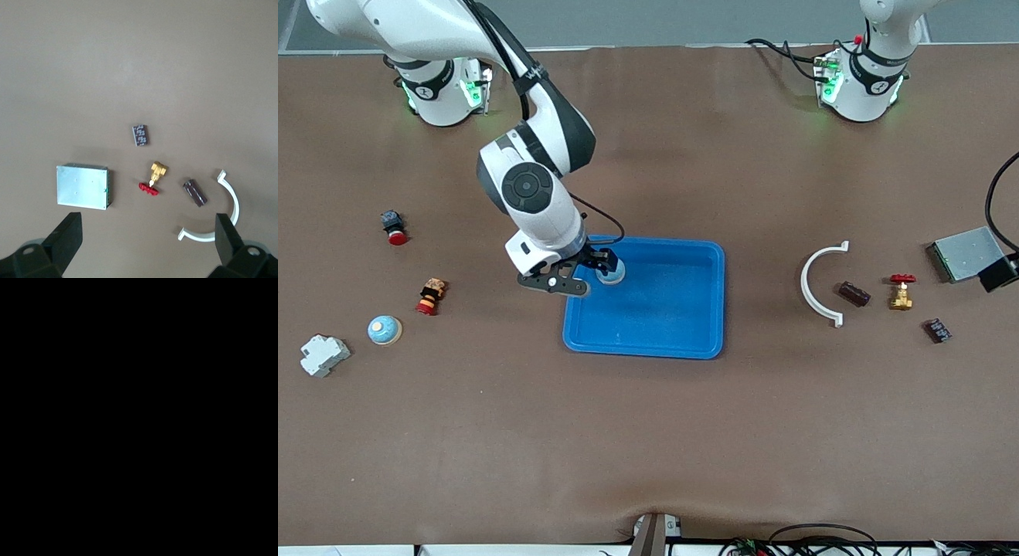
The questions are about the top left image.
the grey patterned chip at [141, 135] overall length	5.0 cm
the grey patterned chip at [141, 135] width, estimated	3.4 cm
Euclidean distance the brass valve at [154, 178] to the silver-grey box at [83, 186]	17.6 cm
